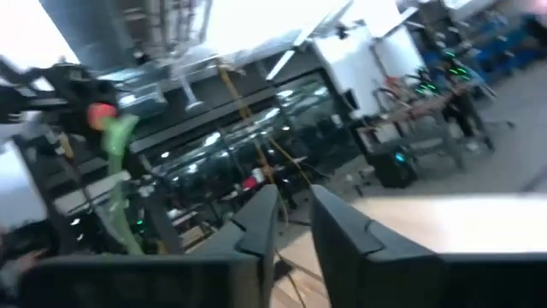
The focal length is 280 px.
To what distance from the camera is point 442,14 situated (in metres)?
4.176

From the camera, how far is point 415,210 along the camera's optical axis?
38.2 cm

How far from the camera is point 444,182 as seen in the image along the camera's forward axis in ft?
9.505

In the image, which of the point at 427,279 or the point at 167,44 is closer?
the point at 427,279

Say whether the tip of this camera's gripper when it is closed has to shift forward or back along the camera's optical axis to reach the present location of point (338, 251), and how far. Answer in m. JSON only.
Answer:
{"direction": "back", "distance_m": 0.033}

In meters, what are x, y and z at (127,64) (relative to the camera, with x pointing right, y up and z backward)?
(-1.858, 1.116, -3.561)

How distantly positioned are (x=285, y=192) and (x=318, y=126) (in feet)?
4.416

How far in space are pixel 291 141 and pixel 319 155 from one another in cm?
56.0

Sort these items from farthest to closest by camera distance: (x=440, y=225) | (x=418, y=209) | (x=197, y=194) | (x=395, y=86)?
(x=197, y=194) → (x=395, y=86) → (x=418, y=209) → (x=440, y=225)

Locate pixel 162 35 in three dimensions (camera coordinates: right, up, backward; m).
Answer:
(-1.331, 1.411, -3.373)

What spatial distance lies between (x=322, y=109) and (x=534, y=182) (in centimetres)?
337.0

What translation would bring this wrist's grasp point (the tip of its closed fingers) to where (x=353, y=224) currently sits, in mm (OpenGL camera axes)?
(11, -1, 37)

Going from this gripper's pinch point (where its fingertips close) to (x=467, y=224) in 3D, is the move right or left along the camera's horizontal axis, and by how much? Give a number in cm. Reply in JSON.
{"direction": "right", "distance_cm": 19.7}

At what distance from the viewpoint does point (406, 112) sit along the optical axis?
10.131 ft

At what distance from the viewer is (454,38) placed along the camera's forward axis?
4206 millimetres

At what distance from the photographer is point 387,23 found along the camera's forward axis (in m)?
4.386

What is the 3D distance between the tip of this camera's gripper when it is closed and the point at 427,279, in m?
0.069

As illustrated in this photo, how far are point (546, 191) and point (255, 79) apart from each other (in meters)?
4.285

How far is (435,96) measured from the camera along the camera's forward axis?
10.337ft

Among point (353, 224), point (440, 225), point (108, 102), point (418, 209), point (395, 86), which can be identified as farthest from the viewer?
point (395, 86)

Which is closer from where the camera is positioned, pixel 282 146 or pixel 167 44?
pixel 167 44

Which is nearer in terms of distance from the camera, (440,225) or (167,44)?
(440,225)

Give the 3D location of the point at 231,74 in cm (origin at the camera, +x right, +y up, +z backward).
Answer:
(-75.6, 141.6, -515.6)

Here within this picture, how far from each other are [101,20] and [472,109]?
160.89 inches

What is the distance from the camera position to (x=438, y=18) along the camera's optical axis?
13.592 feet

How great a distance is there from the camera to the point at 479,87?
3.396 meters

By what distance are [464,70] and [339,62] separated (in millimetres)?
1960
